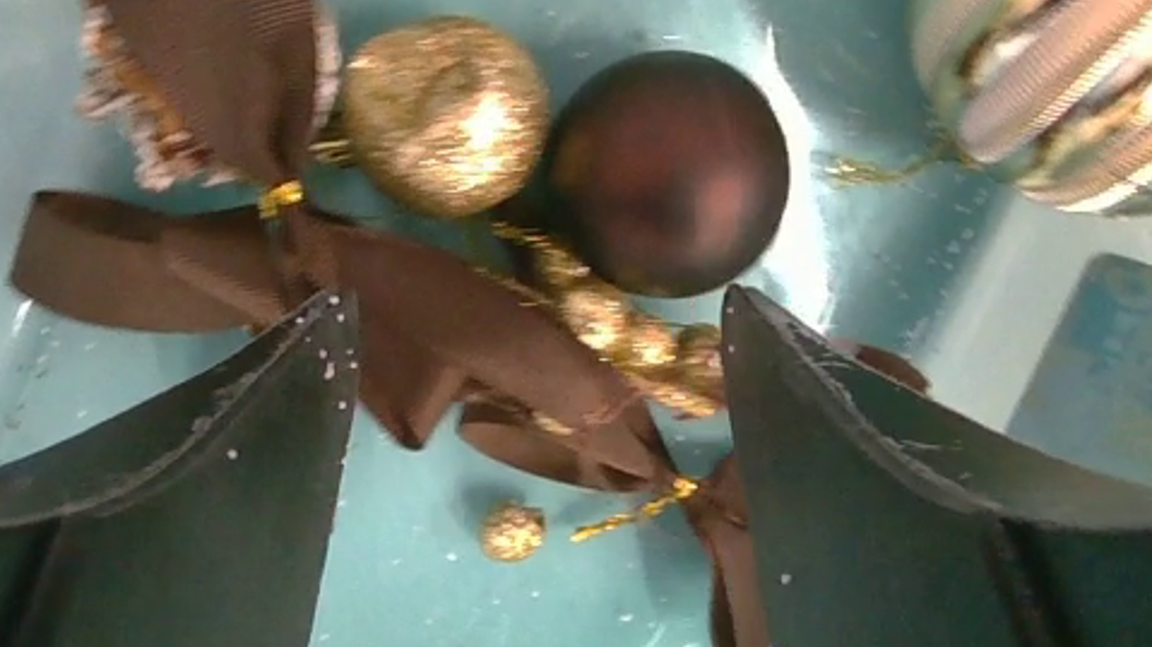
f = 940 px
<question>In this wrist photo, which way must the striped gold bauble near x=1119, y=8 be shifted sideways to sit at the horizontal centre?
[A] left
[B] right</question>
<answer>A</answer>
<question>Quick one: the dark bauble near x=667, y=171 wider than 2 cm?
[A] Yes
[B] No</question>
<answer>A</answer>
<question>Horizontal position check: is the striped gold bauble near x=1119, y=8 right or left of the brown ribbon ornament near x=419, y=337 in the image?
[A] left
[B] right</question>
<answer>B</answer>
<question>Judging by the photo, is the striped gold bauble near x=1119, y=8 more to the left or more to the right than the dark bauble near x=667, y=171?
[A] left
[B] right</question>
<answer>B</answer>
